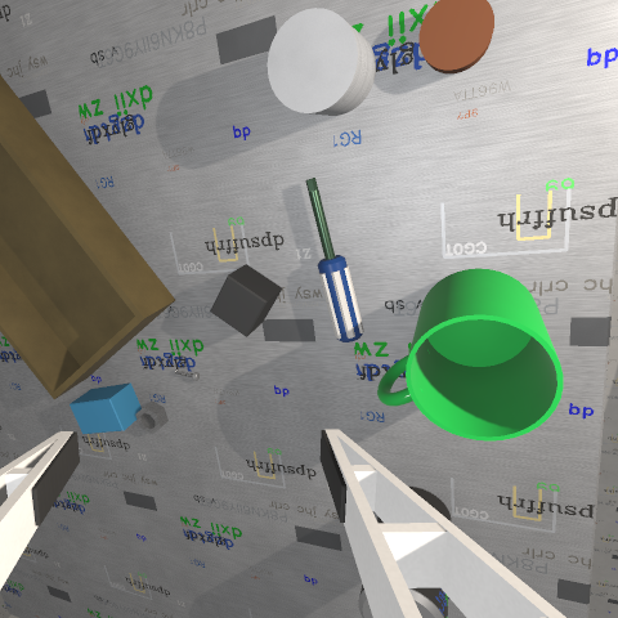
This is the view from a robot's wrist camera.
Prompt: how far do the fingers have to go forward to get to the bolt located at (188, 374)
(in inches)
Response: 15.0 inches

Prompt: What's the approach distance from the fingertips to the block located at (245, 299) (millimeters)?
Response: 296 millimeters

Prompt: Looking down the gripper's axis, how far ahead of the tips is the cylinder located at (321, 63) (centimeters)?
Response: 21.8 centimeters

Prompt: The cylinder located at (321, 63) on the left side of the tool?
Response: No

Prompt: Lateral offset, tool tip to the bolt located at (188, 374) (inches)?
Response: Left 1.8 inches

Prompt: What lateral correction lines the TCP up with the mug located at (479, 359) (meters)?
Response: Right 0.209 meters

